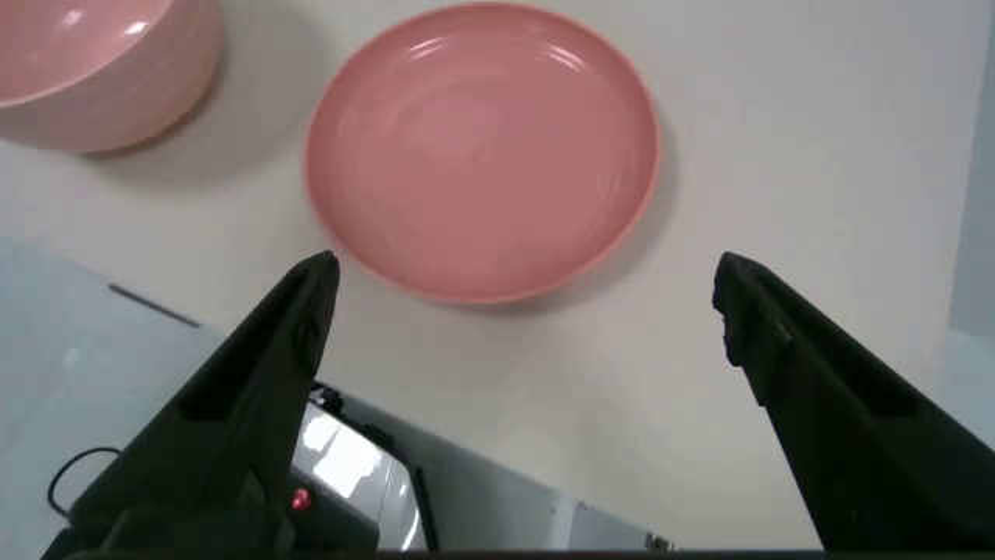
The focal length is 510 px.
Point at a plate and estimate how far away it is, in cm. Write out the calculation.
Location: (484, 148)
Opposite edges: (305, 153), (658, 153)
Span in pixels = 658 - 305 = 353 px
Actual span ≈ 16.7 cm
Distance = focal length * actual span / span in pixels = 510 * 16.7 / 353 = 24.1 cm
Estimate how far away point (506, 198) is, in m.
0.250
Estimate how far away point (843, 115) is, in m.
0.247
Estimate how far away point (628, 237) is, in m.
0.232
